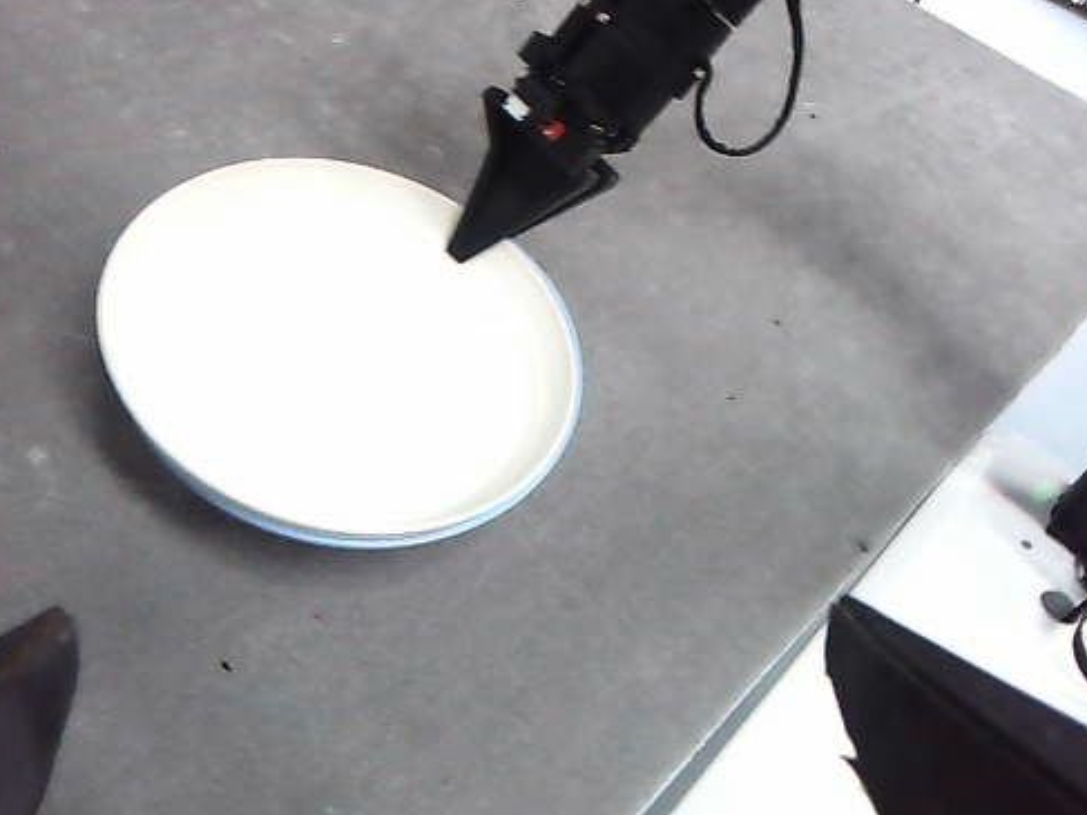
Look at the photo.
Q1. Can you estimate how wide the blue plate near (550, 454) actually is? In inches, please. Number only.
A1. 8.9

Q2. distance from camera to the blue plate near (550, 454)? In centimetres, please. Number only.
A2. 46.5

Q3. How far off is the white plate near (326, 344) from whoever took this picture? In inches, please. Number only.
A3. 19.4

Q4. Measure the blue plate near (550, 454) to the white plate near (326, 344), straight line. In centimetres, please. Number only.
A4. 12.2

